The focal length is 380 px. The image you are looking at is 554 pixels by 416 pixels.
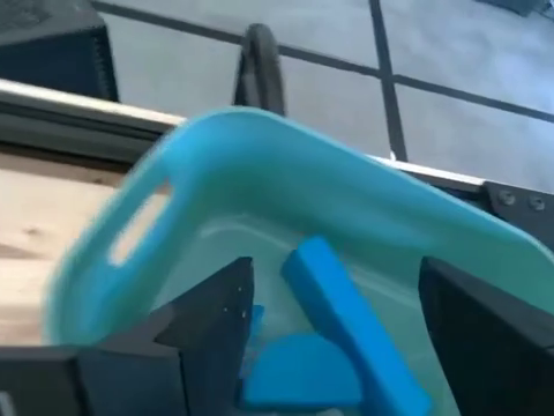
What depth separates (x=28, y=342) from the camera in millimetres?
139

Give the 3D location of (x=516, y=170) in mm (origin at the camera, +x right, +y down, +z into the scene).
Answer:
(1064, -167, 1576)

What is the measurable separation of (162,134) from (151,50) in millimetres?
1237

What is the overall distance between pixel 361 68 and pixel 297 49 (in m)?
0.318

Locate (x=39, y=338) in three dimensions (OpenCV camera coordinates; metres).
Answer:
(-0.086, 0.047, 0.140)

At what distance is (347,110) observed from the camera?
1.560 m

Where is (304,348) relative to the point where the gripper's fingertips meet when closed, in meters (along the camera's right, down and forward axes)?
(-0.009, 0.029, 0.019)

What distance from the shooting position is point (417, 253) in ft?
0.509

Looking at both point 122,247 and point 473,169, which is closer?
point 122,247

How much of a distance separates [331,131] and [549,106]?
1.372 meters

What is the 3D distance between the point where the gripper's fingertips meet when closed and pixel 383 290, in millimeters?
64

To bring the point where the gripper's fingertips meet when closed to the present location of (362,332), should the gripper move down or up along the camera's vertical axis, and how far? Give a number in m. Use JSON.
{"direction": "down", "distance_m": 0.027}

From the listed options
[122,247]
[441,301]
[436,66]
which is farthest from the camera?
[436,66]

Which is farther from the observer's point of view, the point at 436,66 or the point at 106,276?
the point at 436,66

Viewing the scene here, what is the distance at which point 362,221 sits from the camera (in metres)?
0.156

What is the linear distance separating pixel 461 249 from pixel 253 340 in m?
0.091

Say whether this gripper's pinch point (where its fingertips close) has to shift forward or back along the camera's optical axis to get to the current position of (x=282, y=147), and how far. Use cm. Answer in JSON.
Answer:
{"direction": "forward", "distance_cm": 4.4}

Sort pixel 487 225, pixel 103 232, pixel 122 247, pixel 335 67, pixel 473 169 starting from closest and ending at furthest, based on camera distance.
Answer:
pixel 103 232, pixel 487 225, pixel 122 247, pixel 473 169, pixel 335 67

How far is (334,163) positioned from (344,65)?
1740mm

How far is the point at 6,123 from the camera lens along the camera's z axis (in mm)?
175

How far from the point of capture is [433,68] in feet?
6.180

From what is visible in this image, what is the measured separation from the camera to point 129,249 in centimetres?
16.2

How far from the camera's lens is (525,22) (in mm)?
2457

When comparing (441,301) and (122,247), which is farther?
(122,247)

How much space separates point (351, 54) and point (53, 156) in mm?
1822

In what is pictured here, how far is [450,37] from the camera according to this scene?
2111mm

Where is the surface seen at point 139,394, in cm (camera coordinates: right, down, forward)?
(-1.7, 2.3, 4.7)
